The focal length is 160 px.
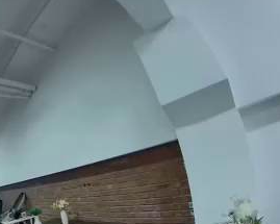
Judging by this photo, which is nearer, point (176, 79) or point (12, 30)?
point (176, 79)

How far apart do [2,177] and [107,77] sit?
3.103 m

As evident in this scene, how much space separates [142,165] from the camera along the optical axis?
4.412ft

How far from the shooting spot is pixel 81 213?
1.469 m

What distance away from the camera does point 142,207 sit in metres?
1.255

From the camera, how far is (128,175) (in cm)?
137.1

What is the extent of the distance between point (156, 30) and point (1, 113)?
3.231 meters

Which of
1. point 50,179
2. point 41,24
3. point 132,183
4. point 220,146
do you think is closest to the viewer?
point 220,146

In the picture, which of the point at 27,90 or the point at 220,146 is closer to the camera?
the point at 220,146

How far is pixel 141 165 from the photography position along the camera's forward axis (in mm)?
1345

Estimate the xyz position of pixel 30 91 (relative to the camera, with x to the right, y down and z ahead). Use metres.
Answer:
(-1.567, -0.380, 2.001)

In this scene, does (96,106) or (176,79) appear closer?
(176,79)

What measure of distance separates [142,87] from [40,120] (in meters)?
1.448

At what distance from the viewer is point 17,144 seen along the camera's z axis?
2059 mm

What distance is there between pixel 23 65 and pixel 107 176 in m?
1.938

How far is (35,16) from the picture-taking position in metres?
1.437

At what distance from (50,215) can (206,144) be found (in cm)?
216.7

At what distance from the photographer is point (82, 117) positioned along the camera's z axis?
1522 mm

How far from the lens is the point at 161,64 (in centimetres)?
106.1

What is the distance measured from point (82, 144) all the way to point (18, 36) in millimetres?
1471

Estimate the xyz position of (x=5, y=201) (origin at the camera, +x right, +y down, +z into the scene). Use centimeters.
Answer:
(-302.1, 203.5, 233.3)

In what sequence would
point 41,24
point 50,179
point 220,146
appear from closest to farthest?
point 220,146, point 41,24, point 50,179

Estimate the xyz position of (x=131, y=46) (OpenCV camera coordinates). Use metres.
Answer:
(-0.048, -0.568, 1.421)
